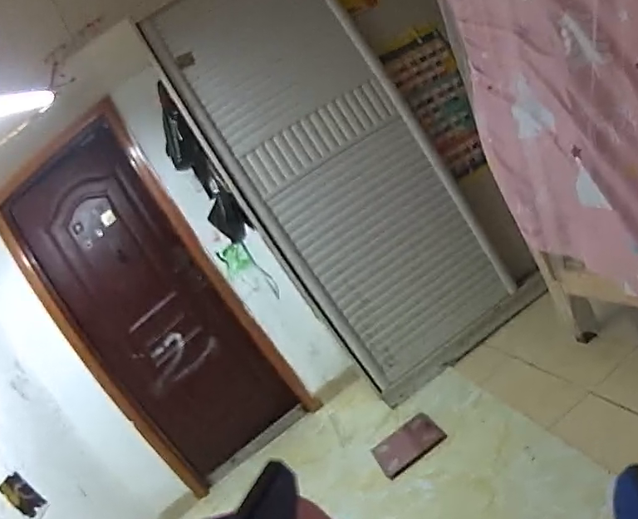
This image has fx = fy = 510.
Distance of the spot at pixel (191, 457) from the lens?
Approx. 2.69 meters

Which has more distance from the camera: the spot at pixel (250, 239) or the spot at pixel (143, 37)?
The spot at pixel (250, 239)

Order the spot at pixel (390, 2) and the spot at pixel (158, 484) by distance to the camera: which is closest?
The spot at pixel (390, 2)

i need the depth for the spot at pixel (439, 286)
Approx. 2.14 meters

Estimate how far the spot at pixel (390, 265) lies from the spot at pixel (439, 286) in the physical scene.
Approx. 0.23 meters

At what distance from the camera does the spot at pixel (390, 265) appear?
Approx. 2.11 meters

